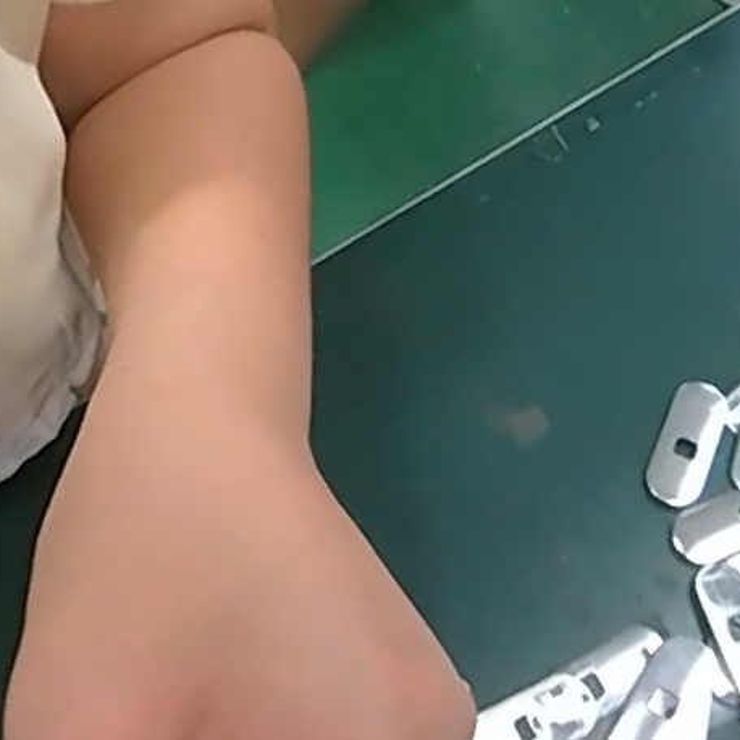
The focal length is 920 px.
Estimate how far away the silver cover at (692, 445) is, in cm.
32.5
